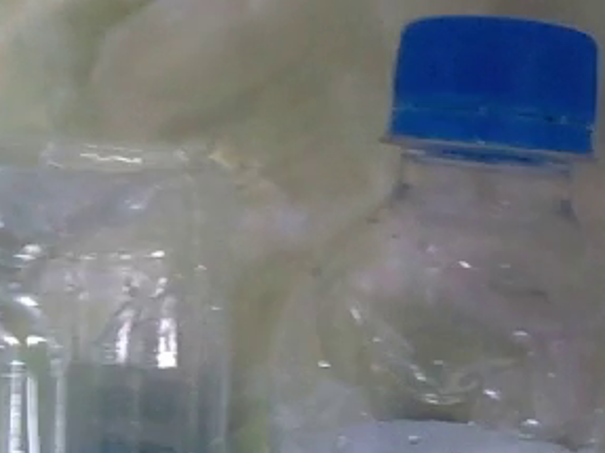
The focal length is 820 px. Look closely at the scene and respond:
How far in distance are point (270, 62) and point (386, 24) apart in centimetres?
2.5

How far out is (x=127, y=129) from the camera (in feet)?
0.597

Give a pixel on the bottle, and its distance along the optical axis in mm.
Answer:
(460, 443), 106 mm

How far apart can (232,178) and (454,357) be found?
0.073 metres

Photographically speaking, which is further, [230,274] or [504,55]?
[230,274]

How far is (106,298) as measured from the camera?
146 mm

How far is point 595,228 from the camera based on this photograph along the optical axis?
0.137 meters

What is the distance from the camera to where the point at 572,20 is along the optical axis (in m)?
0.135

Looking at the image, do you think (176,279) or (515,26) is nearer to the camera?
(515,26)

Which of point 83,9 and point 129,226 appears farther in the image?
point 83,9

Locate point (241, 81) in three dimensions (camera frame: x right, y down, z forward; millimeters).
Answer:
(-12, -29, 167)

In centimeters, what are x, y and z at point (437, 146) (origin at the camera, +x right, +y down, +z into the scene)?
(1.9, -1.2, 11.7)

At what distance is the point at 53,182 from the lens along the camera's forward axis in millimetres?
146

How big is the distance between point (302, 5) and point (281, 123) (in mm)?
23

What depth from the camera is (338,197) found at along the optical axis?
0.160m

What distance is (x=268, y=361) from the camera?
0.172 m

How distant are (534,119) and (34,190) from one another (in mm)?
83

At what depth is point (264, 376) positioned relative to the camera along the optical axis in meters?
0.174
